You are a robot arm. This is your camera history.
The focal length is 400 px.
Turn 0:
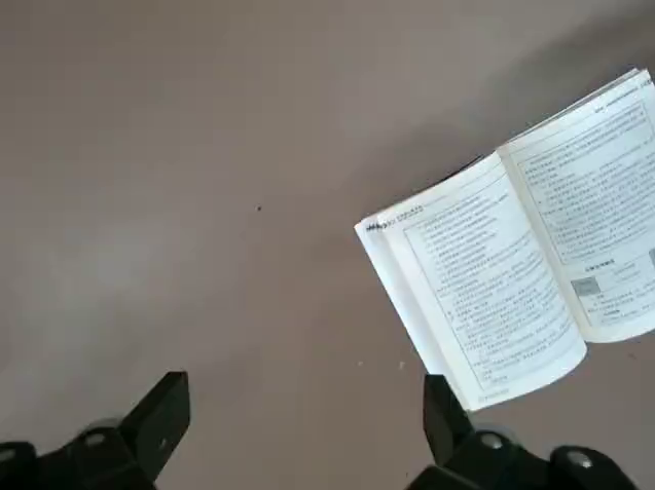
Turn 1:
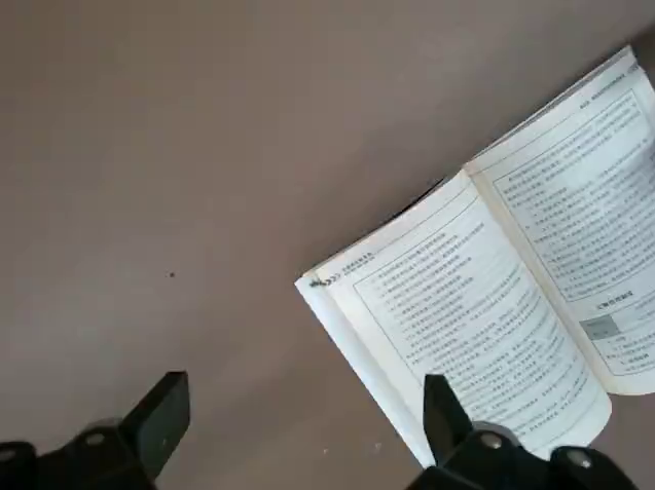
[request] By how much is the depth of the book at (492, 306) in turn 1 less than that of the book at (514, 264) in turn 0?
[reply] 92 mm
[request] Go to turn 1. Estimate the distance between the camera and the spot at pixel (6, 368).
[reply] 311 mm
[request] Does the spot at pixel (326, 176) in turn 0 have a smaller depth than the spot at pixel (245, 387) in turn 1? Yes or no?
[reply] No
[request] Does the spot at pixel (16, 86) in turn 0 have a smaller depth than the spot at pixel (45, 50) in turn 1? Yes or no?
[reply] No
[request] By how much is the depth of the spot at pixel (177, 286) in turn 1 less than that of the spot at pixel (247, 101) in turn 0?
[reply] 70 mm
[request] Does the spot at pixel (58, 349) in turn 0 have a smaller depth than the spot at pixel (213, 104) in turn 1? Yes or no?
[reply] No
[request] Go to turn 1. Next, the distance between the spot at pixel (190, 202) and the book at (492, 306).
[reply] 244 mm
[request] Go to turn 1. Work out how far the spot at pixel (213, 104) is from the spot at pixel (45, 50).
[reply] 127 mm
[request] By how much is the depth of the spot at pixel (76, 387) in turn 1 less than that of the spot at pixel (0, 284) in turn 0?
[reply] 69 mm
